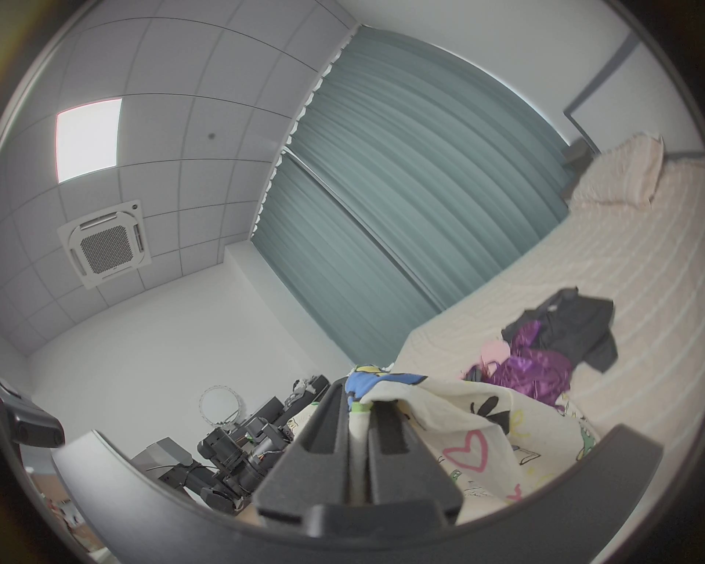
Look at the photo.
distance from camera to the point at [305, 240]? 2.32 m
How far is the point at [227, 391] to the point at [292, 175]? 2.74 m
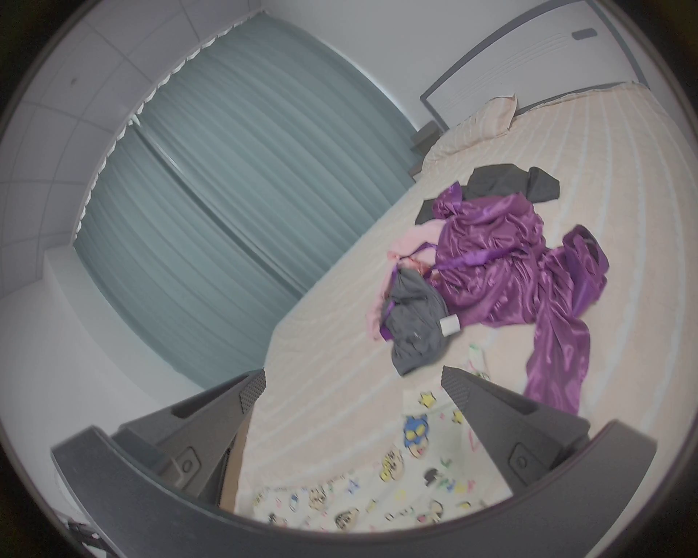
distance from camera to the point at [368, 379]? 0.33 m
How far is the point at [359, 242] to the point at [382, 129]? 1.13 m
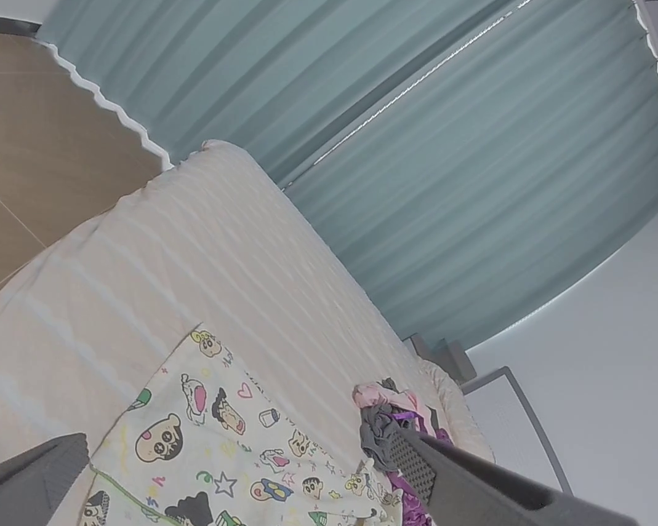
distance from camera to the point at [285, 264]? 0.84 m
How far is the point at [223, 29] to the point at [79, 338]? 1.62 m
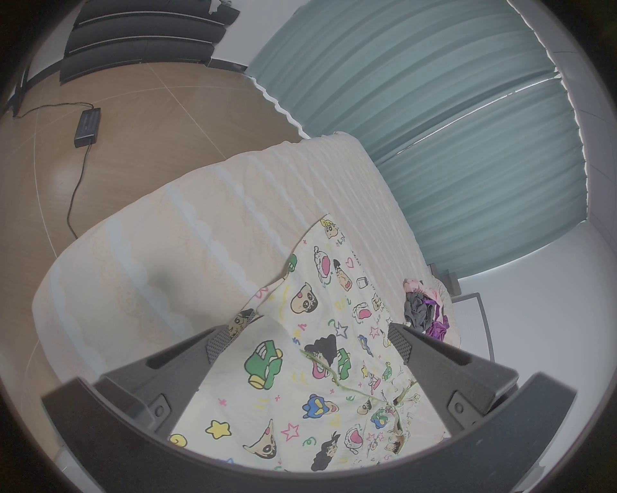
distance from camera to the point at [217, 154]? 0.69 m
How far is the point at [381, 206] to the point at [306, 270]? 0.65 m
